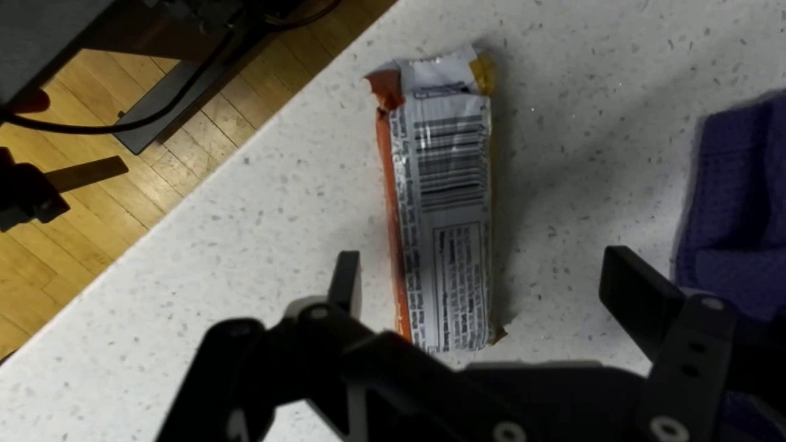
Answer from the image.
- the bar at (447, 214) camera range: 0.159 m
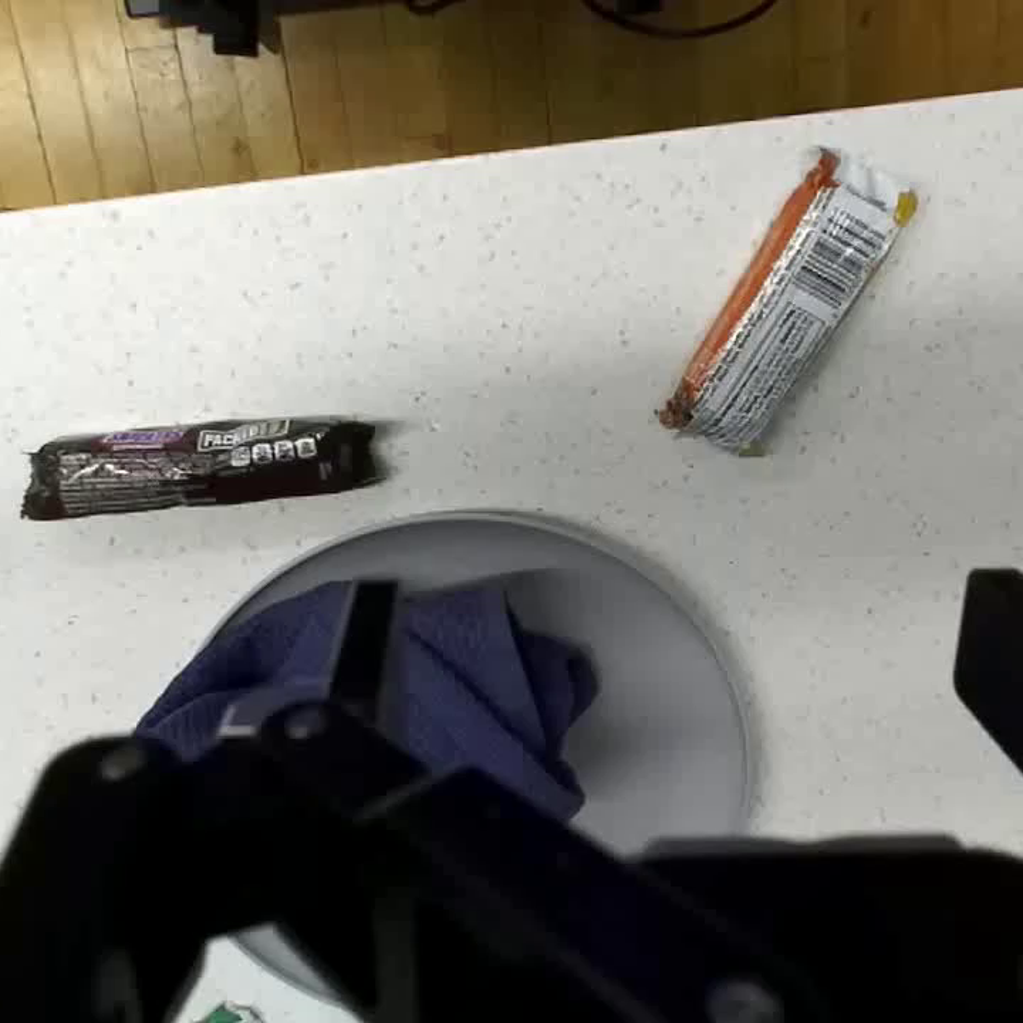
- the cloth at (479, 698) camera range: 0.390 m
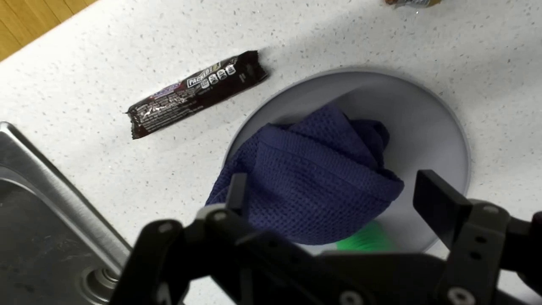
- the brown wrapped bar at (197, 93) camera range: 0.270 m
